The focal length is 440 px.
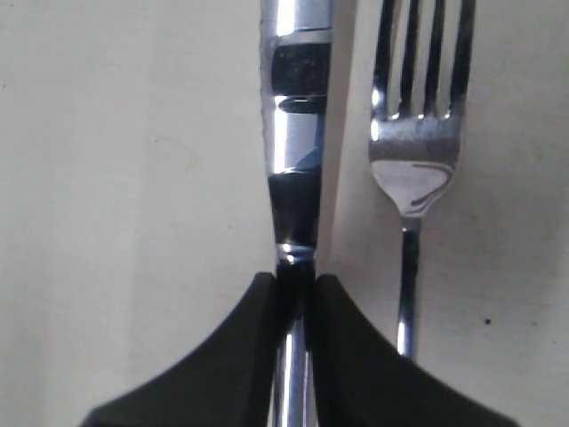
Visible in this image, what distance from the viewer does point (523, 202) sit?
0.120 meters

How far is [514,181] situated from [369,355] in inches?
2.81

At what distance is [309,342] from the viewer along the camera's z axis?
0.115 meters

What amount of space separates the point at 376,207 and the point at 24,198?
12.2cm

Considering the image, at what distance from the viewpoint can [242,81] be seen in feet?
0.440

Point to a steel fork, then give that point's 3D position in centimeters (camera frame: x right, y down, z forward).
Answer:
(418, 160), at (3.8, -1.0, 12.4)

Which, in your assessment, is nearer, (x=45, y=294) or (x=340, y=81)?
(x=340, y=81)

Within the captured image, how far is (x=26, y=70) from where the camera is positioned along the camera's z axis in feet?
0.496

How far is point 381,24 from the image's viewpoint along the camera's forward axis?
0.402 ft

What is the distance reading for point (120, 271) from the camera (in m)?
0.151

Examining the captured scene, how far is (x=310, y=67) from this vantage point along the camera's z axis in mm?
95

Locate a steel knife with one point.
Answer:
[295, 133]

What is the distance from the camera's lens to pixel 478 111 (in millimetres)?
120

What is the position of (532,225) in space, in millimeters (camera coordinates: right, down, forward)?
(67, 8, 120)

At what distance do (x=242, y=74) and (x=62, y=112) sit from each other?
0.065 m

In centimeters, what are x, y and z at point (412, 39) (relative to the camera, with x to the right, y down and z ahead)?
(3.5, -4.3, 12.1)

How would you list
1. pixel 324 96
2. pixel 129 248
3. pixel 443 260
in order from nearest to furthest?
pixel 324 96 → pixel 443 260 → pixel 129 248

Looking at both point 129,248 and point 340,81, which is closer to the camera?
point 340,81
